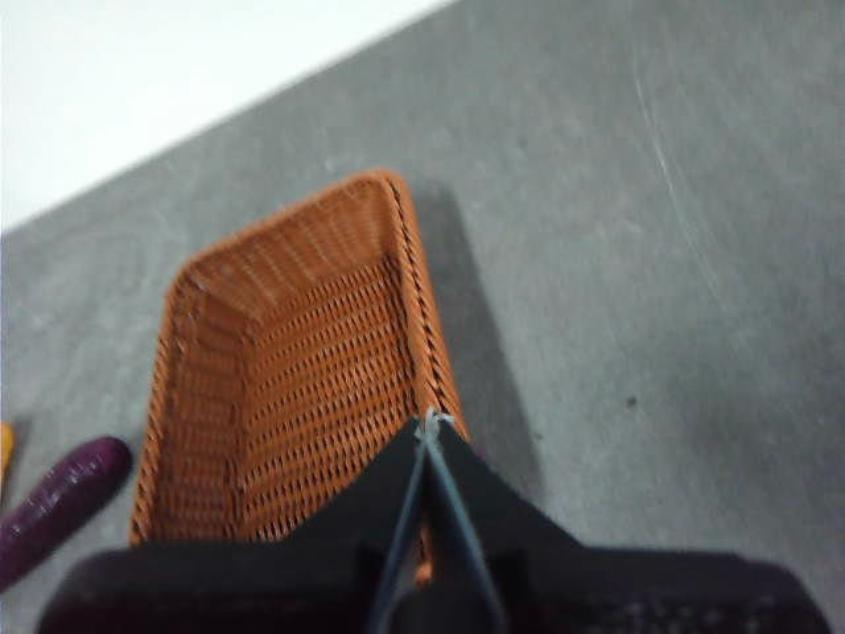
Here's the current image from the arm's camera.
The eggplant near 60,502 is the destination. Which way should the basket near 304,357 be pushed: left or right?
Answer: Left
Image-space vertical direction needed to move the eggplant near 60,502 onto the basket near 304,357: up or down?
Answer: Up
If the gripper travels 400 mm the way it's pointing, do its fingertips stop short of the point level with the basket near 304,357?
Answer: No
